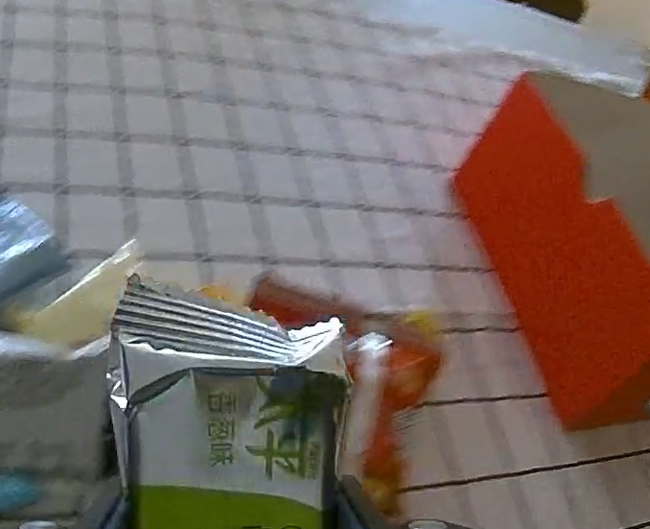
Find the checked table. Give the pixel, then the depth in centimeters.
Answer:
[241,67], 52.5 centimeters

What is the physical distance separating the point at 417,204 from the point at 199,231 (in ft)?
0.54

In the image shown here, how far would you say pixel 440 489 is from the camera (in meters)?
0.36

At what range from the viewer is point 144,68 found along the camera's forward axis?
0.48m

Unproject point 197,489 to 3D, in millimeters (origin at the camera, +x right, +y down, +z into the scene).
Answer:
(-21, 38, 117)

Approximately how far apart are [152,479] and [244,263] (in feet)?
0.95

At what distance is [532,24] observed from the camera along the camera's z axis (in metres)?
0.81

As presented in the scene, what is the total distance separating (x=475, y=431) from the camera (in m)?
0.39

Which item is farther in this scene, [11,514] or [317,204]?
[317,204]

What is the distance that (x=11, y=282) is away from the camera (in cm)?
31.2

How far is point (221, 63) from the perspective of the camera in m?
0.52

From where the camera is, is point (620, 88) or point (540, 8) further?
point (540, 8)

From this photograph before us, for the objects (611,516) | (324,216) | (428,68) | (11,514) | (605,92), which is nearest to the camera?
(11,514)

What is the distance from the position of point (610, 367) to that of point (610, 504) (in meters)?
0.09

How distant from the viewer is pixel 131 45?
49.6cm

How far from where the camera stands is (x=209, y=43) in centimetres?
53.1

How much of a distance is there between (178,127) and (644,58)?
0.75 m

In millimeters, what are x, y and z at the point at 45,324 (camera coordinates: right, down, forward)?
(-120, 25, 294)
